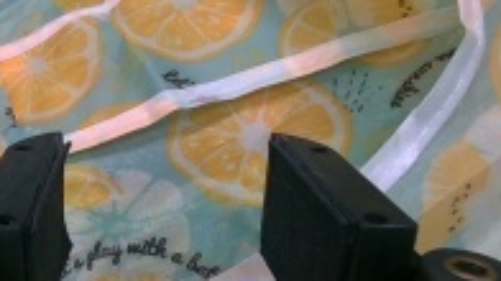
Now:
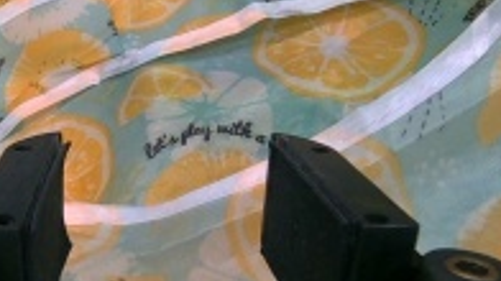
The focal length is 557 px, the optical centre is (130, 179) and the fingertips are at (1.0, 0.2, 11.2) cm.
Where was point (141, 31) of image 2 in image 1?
[43, 123]
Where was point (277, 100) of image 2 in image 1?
[193, 209]
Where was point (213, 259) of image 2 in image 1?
out of view
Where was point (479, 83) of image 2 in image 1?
[411, 197]
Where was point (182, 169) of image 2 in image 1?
out of view
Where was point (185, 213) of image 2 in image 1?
out of view
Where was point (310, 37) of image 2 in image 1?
[229, 125]
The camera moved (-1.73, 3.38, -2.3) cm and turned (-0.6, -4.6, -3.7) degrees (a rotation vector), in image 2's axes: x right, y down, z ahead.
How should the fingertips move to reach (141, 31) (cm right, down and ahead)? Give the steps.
In image 1: (43, 123)
Lens distortion: small
With the camera's turn undone = (43, 123) rotated by (0.6, 4.6, 3.7) degrees = (92, 114)
Shift in y = 114 - 31 = 83 px
Pixels from centre = 114 - 179 = -65 px
Depth = (focal length · move down - pixels from centre · move ahead) / shift = (557 · 3.38 - (-65) · (-2.3)) / 83 = (1882.66 - 149.5) / 83 = 1733.16 / 83 = 20.9 cm
Right of the camera = (x - centre x) · depth / focal length = (141 - 130) · 20.9 / 557 = 0.4 cm
Down from the camera = (y - centre y) · depth / focal length = (31 - 179) · 20.9 / 557 = -5.6 cm
Offset = (right, down, depth) - fingertips = (0.4, -5.6, 20.9) - (1.0, 0.2, 11.2) = (-0.6, -5.8, 9.7) cm
Between the fingers? no
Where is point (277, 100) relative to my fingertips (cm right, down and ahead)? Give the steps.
In image 1: (193, 209)
Lens distortion: small
With the camera's turn undone = (193, 209) rotated by (0.6, 4.6, 3.7) degrees = (237, 209)
Shift in y = 209 - 100 = 109 px
Pixels from centre = 209 - 179 = 30 px
Depth = (focal length · move down - pixels from centre · move ahead) / shift = (557 · 3.38 - 30 · (-2.3)) / 109 = (1882.66 - (-69)) / 109 = 1951.66 / 109 = 17.9 cm
Right of the camera = (x - centre x) · depth / focal length = (277 - 130) · 17.9 / 557 = 4.7 cm
Down from the camera = (y - centre y) · depth / focal length = (100 - 179) · 17.9 / 557 = -2.5 cm
Offset = (right, down, depth) - fingertips = (4.7, -2.5, 17.9) - (1.0, 0.2, 11.2) = (3.7, -2.7, 6.7) cm
Between the fingers? no
